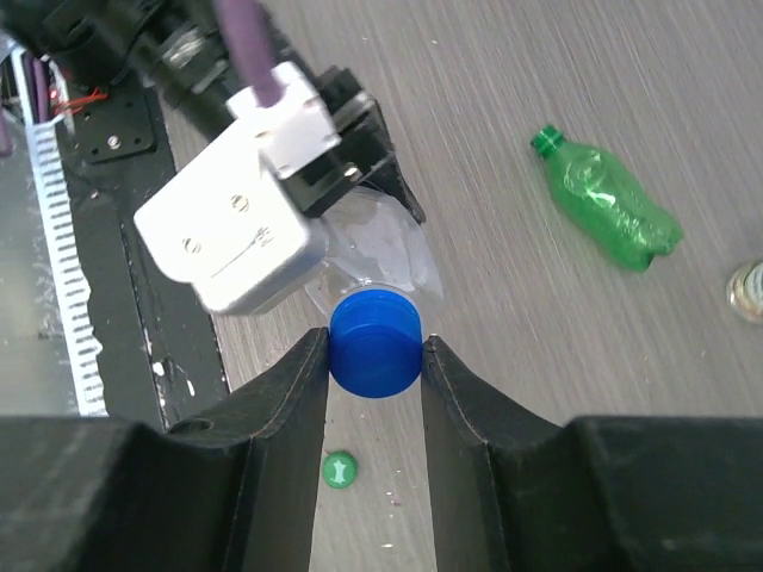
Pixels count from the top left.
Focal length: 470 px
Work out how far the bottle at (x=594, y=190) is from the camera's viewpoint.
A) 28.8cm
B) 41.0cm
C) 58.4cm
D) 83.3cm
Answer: B
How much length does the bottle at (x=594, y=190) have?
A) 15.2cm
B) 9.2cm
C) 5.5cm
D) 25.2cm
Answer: A
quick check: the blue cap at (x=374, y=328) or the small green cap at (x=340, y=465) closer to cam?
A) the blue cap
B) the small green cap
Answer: A
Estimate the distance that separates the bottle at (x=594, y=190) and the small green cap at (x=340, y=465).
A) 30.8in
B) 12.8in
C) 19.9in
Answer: B
